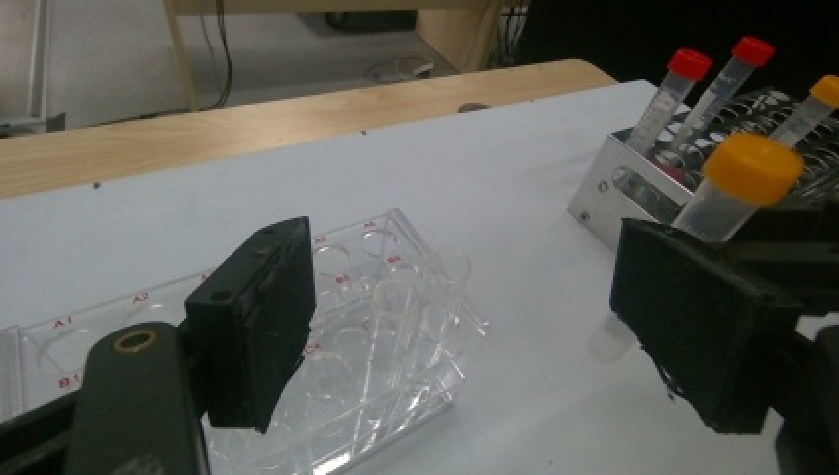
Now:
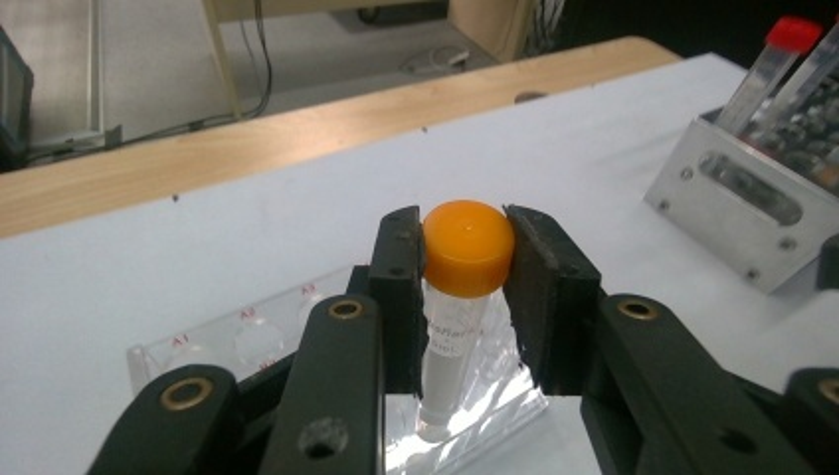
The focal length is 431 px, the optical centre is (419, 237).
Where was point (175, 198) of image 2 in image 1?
[96, 186]
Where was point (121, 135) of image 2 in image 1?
[65, 123]
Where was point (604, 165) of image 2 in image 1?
[534, 176]
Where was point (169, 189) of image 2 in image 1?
[93, 176]
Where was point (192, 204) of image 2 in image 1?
[114, 193]
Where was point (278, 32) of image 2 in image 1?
[242, 30]
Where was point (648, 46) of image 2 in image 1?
[588, 69]
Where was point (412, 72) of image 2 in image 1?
[377, 79]
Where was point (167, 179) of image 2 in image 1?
[92, 166]
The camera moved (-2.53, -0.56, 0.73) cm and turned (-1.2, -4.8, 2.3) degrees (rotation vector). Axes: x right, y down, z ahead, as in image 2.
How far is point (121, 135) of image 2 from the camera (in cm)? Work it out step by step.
Same point in image 1: (65, 123)
Lens distortion: small
Corrected for the turn = (65, 123) rotated by (1.2, 4.8, -2.3) degrees = (116, 133)
Shift in x = 116 − 121 = -5 px, too small to triangulate
Depth by eye ≈ 144.9 cm
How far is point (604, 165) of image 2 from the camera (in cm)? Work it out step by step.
Same point in image 1: (534, 176)
Lens distortion: small
Corrected for the turn = (534, 176) rotated by (1.2, 4.8, -2.3) degrees = (571, 160)
Shift in x = 571 − 604 = -33 px
Pixels from centre = 571 − 419 = 152 px
Depth = (focal length × move right − pixels from centre × move ahead) / shift = (431 × (-2.53) − 152 × 0.73) / (-33) = (-1090.43 − 110.96) / (-33) = -1201.39 / (-33) = 36.4 cm
